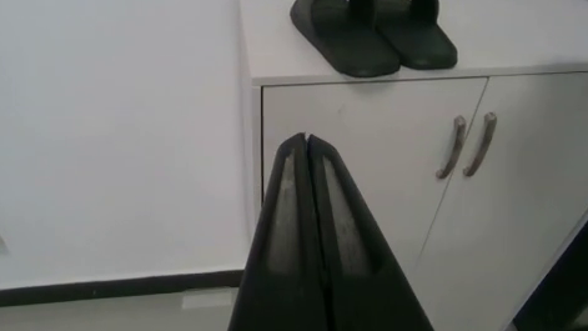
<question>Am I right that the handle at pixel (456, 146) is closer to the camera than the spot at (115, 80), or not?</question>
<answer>yes</answer>
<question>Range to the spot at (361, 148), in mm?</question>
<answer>389 mm</answer>
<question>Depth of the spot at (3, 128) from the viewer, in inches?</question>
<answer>21.9 in</answer>
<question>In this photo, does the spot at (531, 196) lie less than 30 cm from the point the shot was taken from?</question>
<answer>no</answer>
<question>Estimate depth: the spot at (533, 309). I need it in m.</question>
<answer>0.788 m</answer>
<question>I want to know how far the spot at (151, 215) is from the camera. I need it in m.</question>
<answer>0.705 m</answer>
